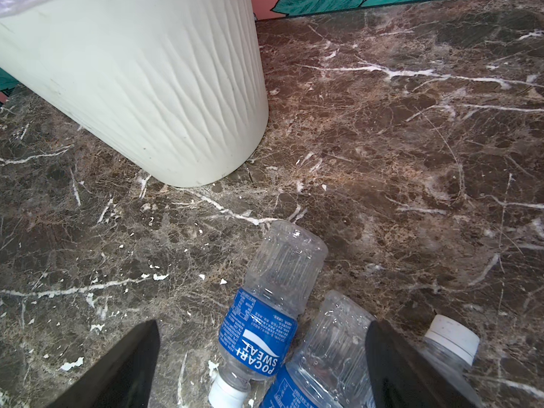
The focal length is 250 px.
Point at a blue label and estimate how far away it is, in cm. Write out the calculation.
Position in the image: (256, 333)
Endpoints: (225, 317), (286, 352)
Size in the image = √((286 - 225)² + (352 - 317)²) = 70 px
Physical size ≈ 5.9 cm
Distance = focal length × physical size / size in the image = 250 × 5.9 / 70 = 21.1 cm
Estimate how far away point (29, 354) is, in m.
0.31
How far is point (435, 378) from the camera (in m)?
0.07
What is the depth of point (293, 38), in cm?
43.6
